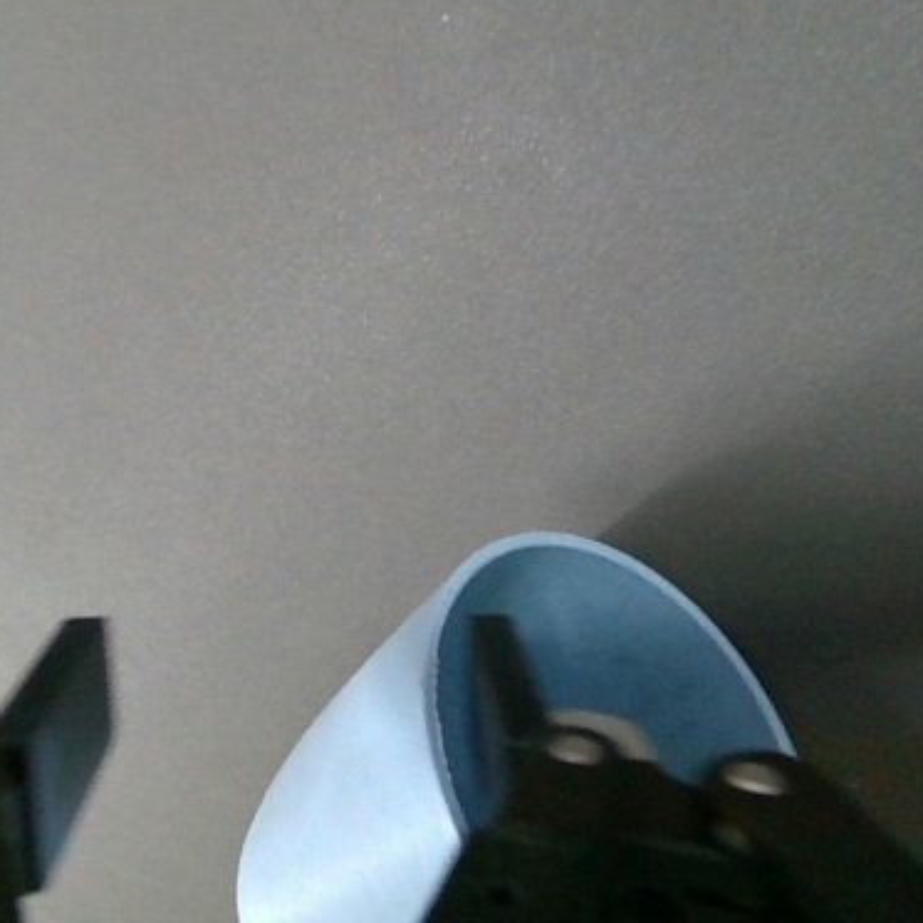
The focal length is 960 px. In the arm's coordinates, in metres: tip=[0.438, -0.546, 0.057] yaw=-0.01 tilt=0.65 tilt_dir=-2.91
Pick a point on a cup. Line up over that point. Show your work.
Cup: pixel (367, 800)
Spot straight below the gripper: (372, 639)
Offset right in the image ≈ 0.017 m
Offset up in the image ≈ -0.012 m
Image right, in the arm's axes = (cos(yaw), sin(yaw)) = (cos(-0.01), sin(-0.01)) = (1.000, -0.010)
Image up, in the arm's axes = (-sin(yaw), cos(yaw)) = (0.010, 1.000)
Move = offset right × image right + offset up × image up = 0.017 × (1.000, -0.010) + (-0.012) × (0.010, 1.000) = (0.017, -0.012) m
New position = tip + move = (0.438, -0.546) + (0.017, -0.012) = (0.455, -0.558) m
Length of the move = √(0.017² + (-0.012)²) = 0.021 m
Lined up before moving (within 0.02 m)? 0.021 ≥ 0.02, so no
